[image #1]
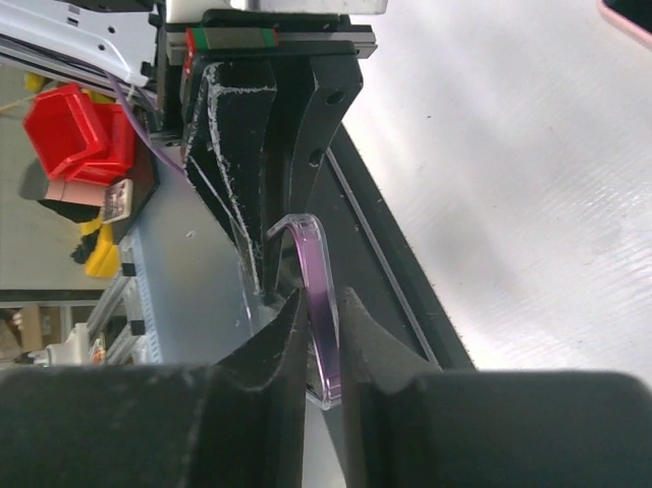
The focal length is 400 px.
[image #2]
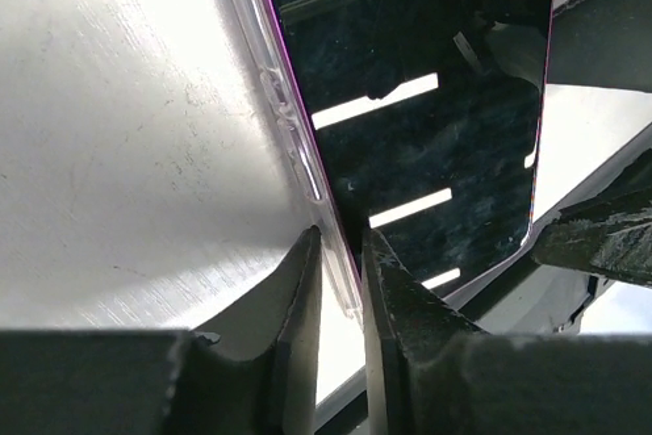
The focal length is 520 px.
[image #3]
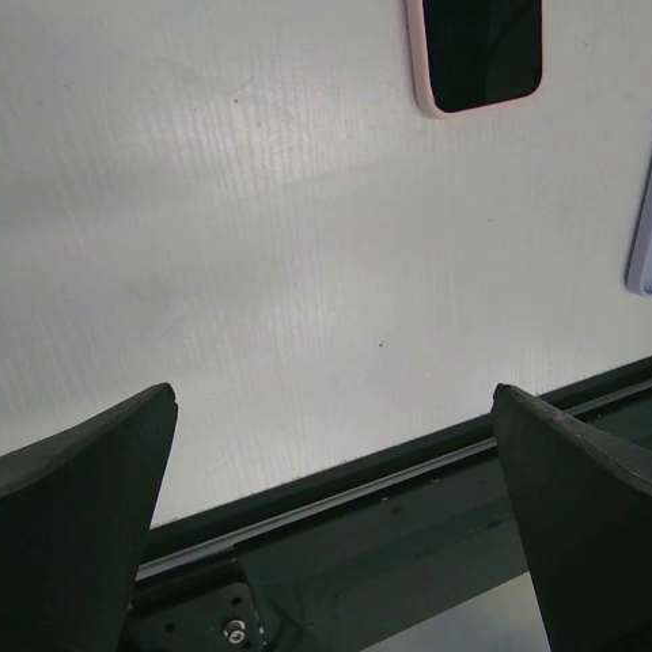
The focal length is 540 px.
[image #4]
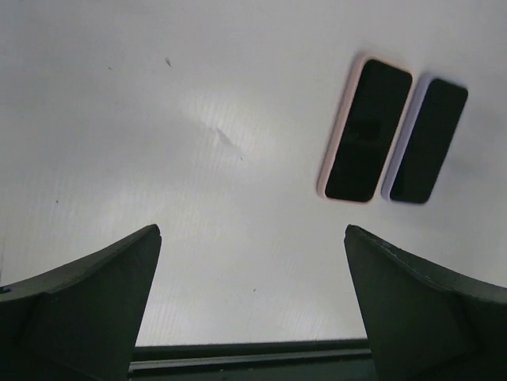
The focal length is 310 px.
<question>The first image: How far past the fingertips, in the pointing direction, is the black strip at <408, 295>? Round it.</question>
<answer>10 cm</answer>
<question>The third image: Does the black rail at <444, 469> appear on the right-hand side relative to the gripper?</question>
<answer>yes</answer>
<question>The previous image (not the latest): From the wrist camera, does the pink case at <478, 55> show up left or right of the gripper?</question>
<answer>right</answer>
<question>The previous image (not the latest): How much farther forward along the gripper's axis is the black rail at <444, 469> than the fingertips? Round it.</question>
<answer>8 cm</answer>
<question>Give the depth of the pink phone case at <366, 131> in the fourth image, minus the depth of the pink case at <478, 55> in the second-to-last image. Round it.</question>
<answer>5 cm</answer>
